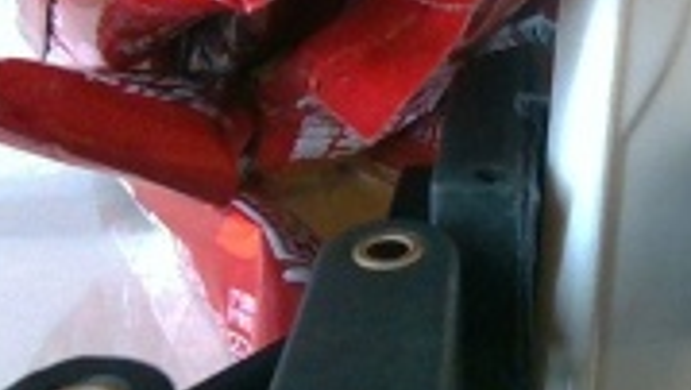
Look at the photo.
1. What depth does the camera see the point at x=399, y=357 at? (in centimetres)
Around 6.3cm.
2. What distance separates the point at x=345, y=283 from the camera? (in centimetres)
Around 7.1cm.
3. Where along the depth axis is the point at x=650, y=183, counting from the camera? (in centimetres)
Around 7.8cm.
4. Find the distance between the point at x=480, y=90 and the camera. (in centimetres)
Around 8.9cm.
